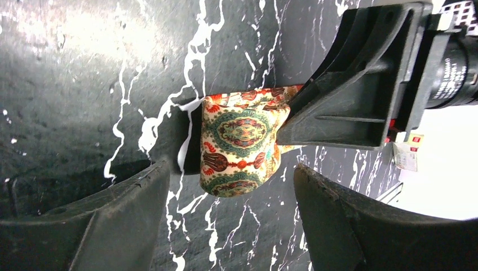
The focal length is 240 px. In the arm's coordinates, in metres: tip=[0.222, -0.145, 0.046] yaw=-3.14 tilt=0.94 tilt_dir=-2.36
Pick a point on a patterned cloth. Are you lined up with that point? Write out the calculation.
Patterned cloth: pixel (239, 147)
Going straight down, the gripper lands at: (216, 161)
Offset right in the picture ≈ 0.011 m
Offset up in the picture ≈ 0.009 m
Picture right, in the arm's axes = (cos(yaw), sin(yaw)) = (cos(-3.14), sin(-3.14)) = (-1.000, -0.002)
Picture up, in the arm's axes = (-sin(yaw), cos(yaw)) = (0.002, -1.000)
Move = offset right × picture right + offset up × picture up = 0.011 × (-1.000, -0.002) + 0.009 × (0.002, -1.000) = (-0.011, -0.009) m
New position = tip + move = (0.222, -0.145) + (-0.011, -0.009) = (0.211, -0.154) m
Distance to move = √((-0.011)² + (-0.009)²) = 0.014 m
Lined up (within 0.02 m)? 0.014 < 0.02, so yes
